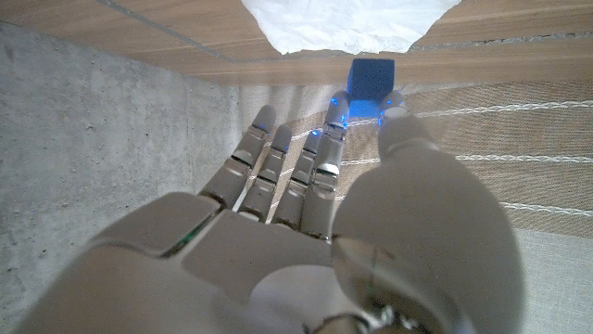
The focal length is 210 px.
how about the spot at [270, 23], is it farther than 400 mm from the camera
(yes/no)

No

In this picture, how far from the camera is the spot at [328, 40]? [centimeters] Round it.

28

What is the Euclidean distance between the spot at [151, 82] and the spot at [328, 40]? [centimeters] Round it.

46

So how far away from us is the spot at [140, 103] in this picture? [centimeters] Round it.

49

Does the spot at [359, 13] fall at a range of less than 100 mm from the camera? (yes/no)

No

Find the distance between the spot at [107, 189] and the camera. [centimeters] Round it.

44

